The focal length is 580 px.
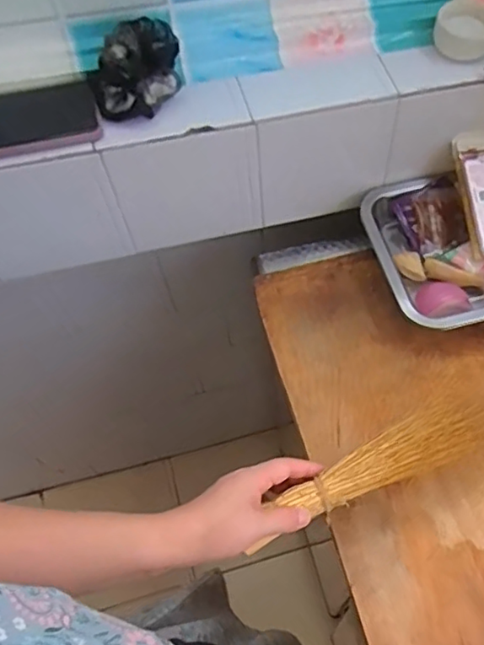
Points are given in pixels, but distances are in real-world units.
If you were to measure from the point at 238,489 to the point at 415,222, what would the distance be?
1.261 ft

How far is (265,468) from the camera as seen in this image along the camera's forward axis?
48.9cm

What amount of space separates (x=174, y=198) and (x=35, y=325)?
0.365 meters

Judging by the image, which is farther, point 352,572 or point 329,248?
point 329,248

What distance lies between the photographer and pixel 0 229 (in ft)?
2.074

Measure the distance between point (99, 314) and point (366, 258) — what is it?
1.393ft

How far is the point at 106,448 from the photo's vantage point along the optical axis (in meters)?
1.246

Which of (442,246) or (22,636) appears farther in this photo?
(442,246)

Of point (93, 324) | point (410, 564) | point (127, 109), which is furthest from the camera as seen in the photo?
point (93, 324)

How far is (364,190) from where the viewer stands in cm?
68.6

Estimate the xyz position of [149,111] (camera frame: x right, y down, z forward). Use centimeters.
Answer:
(-8.2, -19.4, 58.3)

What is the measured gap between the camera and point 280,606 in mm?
1194

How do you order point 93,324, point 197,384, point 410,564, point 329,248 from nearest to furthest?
point 410,564 < point 329,248 < point 93,324 < point 197,384

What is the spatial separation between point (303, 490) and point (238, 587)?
2.781ft

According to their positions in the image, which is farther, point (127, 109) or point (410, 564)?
point (127, 109)

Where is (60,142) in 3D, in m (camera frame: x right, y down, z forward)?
(-0.159, -0.158, 0.568)

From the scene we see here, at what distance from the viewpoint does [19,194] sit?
59.9cm

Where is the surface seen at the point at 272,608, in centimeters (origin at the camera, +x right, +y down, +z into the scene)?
(6.6, 61.1, 119.9)

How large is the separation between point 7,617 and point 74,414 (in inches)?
34.50

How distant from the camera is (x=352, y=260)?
0.692 m

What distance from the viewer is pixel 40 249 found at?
66.5 cm

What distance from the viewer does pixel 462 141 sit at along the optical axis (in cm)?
65.4

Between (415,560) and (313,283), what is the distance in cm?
32.2
